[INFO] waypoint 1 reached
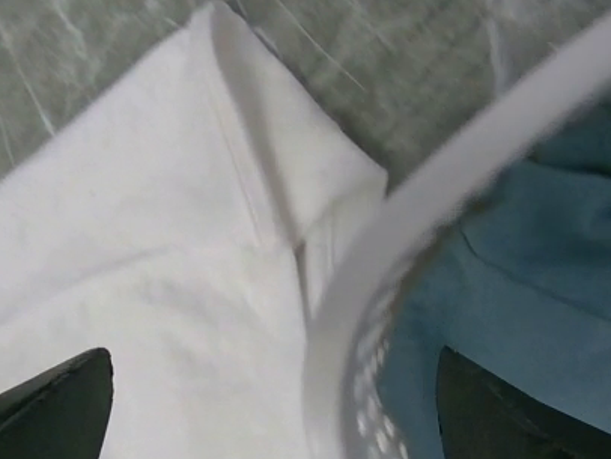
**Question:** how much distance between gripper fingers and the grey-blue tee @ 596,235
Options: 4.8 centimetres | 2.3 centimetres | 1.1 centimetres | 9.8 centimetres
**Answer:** 9.8 centimetres

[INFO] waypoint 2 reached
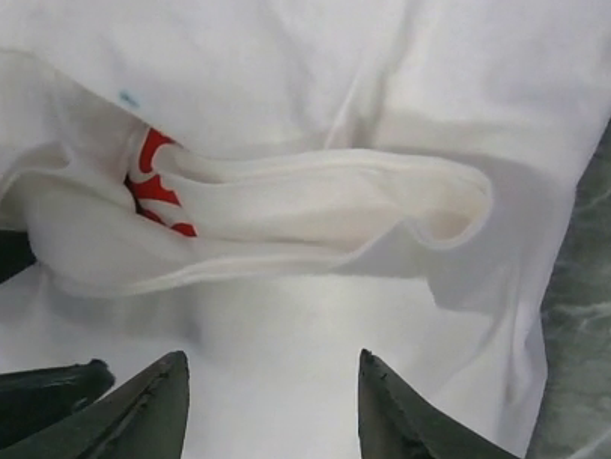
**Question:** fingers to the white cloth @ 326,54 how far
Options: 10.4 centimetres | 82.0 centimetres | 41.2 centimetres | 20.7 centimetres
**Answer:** 10.4 centimetres

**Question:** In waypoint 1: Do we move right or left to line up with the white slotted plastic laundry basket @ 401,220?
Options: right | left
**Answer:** right

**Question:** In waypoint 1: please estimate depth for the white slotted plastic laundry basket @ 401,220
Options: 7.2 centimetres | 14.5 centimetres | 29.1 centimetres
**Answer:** 14.5 centimetres

